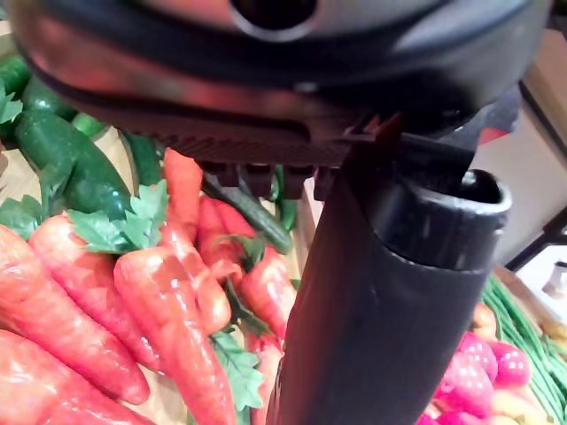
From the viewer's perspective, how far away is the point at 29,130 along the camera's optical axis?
8.66 inches

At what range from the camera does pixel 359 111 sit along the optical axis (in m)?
0.049

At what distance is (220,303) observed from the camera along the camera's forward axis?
22.0cm

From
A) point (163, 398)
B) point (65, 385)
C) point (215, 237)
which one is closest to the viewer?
point (65, 385)

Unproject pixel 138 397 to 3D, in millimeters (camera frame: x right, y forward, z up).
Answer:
(-96, 161, -107)

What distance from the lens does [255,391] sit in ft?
0.652

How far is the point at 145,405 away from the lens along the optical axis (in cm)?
17.8

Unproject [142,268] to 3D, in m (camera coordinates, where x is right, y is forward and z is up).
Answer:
(-0.096, 0.166, -0.027)

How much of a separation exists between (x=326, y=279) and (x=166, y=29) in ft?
0.175

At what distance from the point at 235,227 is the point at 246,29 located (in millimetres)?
287

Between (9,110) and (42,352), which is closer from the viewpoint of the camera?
(42,352)

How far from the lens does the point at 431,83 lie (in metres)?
0.043

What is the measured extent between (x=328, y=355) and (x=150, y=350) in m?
0.156

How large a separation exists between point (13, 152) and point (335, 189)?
0.296 meters

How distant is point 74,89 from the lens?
4.7cm

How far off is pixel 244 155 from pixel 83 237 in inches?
6.26

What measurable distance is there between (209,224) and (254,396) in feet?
0.575

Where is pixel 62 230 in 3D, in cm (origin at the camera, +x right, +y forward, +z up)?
(-14.6, 16.4, -0.3)

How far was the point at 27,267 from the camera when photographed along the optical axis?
0.143 metres

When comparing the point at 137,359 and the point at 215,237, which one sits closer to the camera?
the point at 137,359

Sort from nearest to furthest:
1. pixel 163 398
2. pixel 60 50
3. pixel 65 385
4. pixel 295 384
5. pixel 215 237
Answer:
pixel 60 50, pixel 295 384, pixel 65 385, pixel 163 398, pixel 215 237

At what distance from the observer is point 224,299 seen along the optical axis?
0.746ft

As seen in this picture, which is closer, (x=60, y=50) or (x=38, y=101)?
(x=60, y=50)
